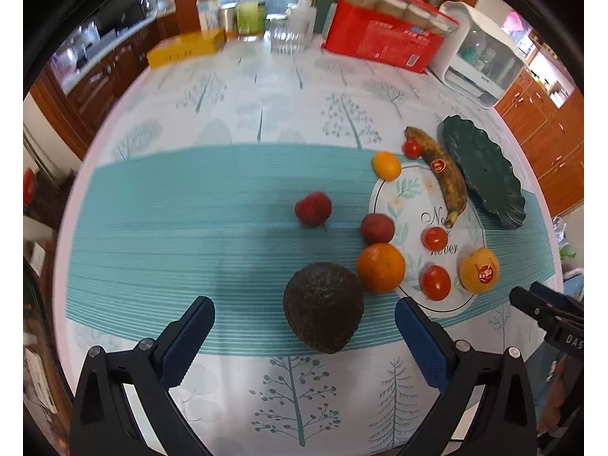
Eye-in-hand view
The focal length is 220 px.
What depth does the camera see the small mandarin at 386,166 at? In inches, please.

9 inches

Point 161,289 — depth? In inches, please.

7 inches

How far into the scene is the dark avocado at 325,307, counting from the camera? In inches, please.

5 inches

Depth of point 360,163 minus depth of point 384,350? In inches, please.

3 inches

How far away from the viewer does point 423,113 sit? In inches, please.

12 inches

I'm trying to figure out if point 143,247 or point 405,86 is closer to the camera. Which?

point 143,247

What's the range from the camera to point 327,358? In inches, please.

7 inches

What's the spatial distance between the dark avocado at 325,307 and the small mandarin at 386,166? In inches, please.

7 inches

